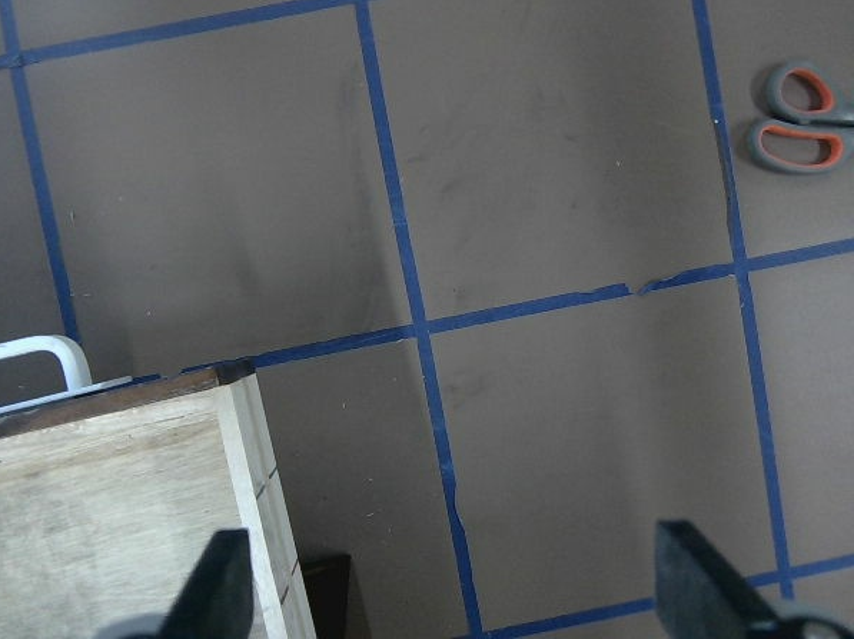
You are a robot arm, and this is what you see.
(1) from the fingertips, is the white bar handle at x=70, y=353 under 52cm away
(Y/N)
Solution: Y
